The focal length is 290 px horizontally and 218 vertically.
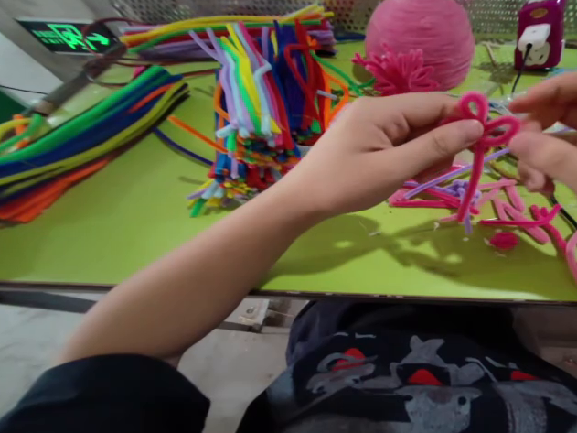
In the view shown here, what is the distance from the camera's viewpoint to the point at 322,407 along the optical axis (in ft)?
0.574

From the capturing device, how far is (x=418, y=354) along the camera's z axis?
0.244m

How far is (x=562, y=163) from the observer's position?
0.109 meters

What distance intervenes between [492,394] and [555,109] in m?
0.246

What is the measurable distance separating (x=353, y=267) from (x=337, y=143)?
14.1cm

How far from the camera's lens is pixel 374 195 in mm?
162

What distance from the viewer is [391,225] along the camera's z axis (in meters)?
0.270

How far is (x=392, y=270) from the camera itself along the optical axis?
0.769 ft

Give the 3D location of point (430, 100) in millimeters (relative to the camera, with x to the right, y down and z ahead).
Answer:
(71, -81, 147)

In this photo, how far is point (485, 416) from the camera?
13.0 cm

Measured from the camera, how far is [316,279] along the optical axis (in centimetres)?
25.4

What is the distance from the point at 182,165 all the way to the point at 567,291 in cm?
45.3

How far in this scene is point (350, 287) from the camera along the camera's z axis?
0.238 m

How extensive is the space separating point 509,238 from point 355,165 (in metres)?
0.175

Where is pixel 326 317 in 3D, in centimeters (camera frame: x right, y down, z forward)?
(4.6, 18.6, 39.7)

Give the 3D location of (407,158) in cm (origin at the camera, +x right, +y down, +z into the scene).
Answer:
(5.9, -4.2, 14.6)
